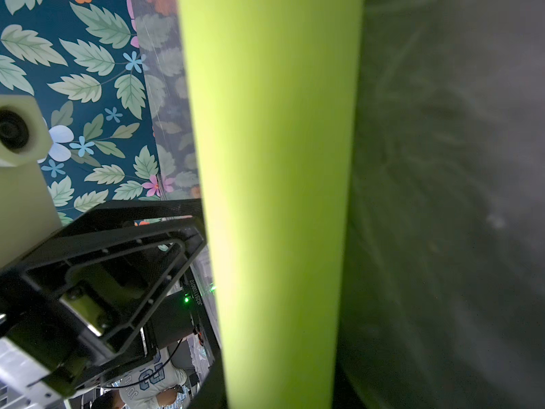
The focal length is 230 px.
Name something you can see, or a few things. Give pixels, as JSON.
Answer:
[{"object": "paper", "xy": [279, 176]}]

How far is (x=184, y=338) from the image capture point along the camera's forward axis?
34.3 cm

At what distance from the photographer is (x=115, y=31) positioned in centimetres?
39.2

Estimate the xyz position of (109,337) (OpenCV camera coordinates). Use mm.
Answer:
(-81, 61, 113)

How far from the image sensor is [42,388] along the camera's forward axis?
10.3cm

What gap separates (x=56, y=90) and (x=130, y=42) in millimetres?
152

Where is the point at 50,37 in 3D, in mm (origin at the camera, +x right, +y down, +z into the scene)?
(-357, -250, 356)

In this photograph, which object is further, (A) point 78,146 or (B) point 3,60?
(A) point 78,146

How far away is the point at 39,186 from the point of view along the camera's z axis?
126mm

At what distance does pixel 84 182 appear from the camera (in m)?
0.49

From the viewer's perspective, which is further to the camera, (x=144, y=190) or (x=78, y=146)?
(x=144, y=190)

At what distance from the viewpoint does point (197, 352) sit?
0.09 meters

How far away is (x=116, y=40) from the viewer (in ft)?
1.31

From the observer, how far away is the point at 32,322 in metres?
0.10

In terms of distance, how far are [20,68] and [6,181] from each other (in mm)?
416

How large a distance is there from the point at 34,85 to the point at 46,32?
3.25 inches

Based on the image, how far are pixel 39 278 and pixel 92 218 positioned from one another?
0.04m

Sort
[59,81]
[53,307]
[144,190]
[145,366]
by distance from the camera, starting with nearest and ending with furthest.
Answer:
[53,307] < [145,366] < [59,81] < [144,190]
